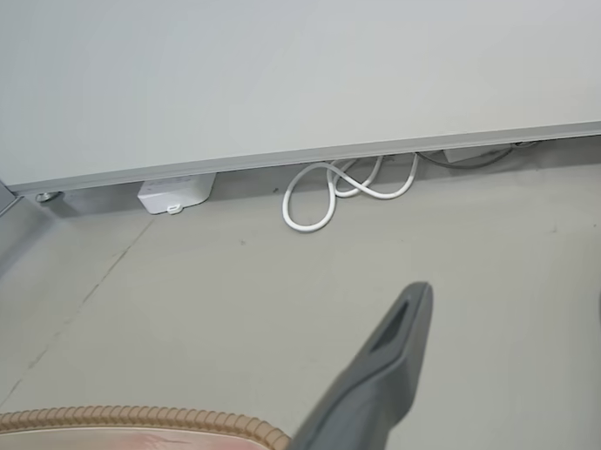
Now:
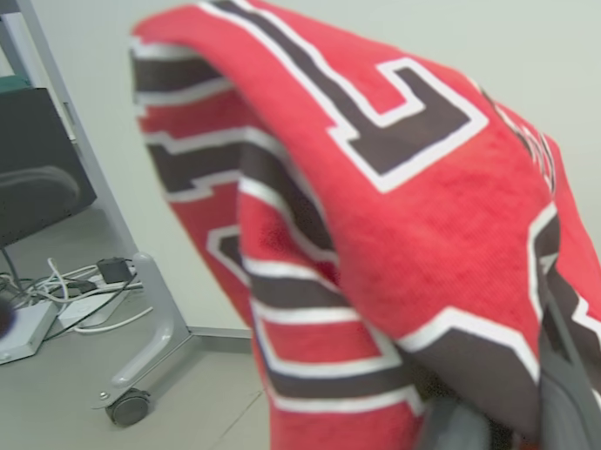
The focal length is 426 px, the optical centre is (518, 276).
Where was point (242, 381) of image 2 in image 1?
[102, 242]
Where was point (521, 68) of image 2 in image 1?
out of view
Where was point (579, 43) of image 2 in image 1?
out of view
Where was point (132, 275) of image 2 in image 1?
out of view
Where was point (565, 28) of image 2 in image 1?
out of view
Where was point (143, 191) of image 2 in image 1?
out of view
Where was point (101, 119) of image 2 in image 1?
out of view
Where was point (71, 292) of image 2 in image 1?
out of view
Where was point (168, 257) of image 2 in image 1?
out of view
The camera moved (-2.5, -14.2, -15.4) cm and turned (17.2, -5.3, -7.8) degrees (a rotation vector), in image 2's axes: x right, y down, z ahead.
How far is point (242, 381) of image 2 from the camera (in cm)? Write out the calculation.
Same point in image 1: (102, 242)
Lens distortion: too large to triangulate
Depth by eye ≈ 80.5 cm
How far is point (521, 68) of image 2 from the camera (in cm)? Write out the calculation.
Same point in image 1: out of view, so can't triangulate
Depth by eye ≈ 53.3 cm
